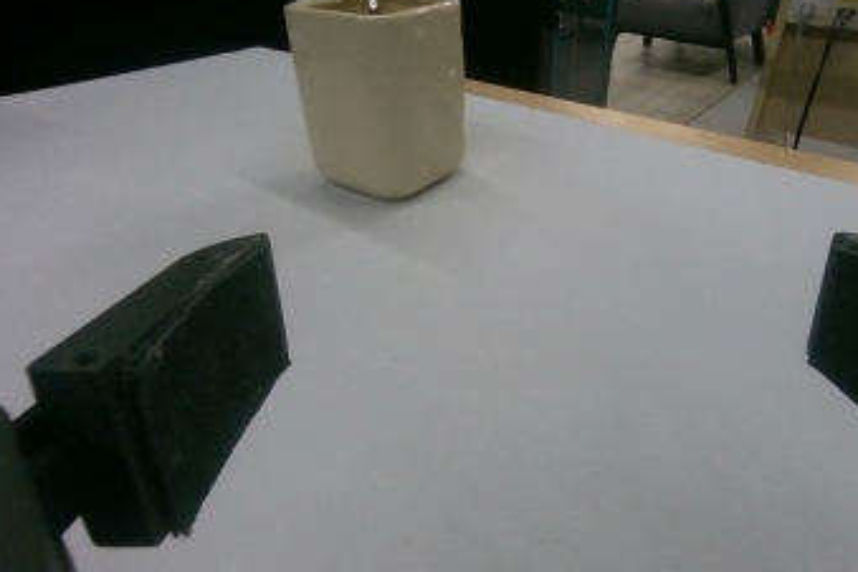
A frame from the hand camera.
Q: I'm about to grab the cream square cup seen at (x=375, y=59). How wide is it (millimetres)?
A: Close to 94 mm.
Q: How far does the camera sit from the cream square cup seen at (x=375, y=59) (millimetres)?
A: Roughly 289 mm.
